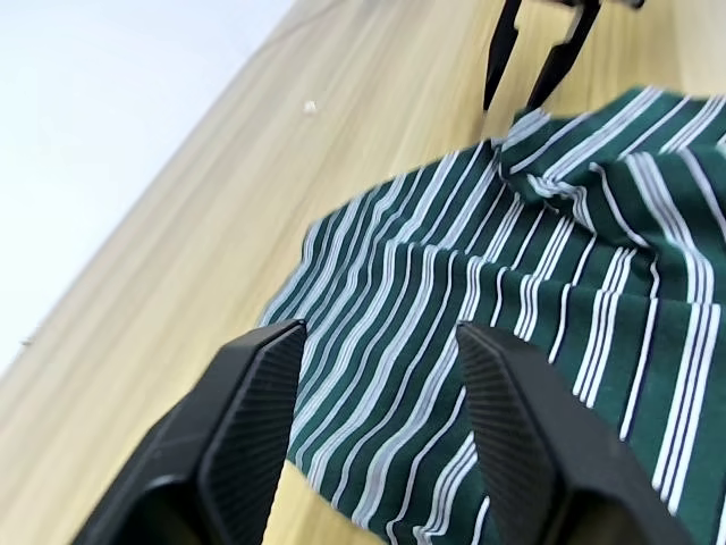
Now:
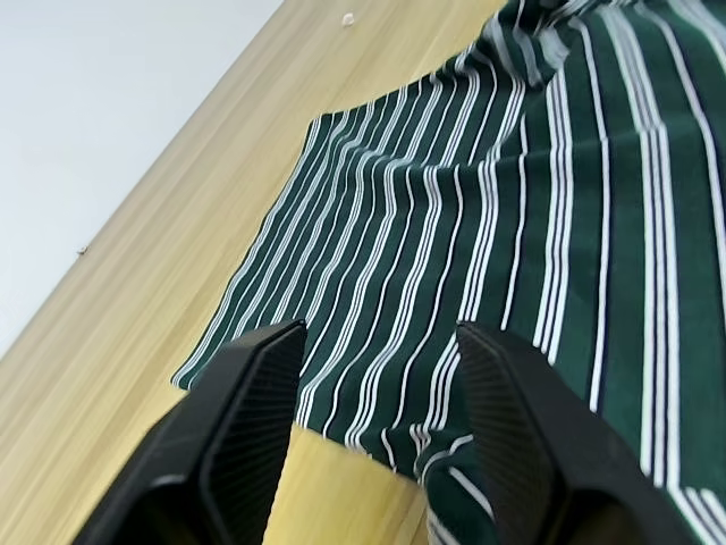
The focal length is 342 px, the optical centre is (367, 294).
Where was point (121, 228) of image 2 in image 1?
[77, 315]
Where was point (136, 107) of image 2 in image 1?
[89, 182]
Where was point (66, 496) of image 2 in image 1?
out of view
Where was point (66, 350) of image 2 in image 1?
[23, 466]
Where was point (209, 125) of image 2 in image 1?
[171, 201]
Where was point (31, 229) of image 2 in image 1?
out of view
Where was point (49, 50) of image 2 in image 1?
out of view
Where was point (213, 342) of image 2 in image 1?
hidden
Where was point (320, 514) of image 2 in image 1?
out of view
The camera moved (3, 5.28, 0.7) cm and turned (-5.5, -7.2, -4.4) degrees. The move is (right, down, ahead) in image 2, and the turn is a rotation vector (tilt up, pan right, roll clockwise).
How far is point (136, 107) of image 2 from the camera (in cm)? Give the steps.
In image 1: (89, 182)
Lens distortion: small
Corrected for the turn = (89, 182) rotated by (5.5, 7.2, 4.4) degrees = (155, 137)
Parallax in y = 137 - 107 = 30 px
Pixels from centre = 137 - 294 = -157 px
Depth = (focal length * move down - pixels from centre * move ahead) / parallax = (342 * 5.28 - (-157) * 0.7) / 30 = (1805.76 - (-109.9)) / 30 = 1915.66 / 30 = 63.9 cm
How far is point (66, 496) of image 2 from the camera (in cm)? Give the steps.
In image 1: out of view, so can't triangulate
Depth ~ 26.6 cm
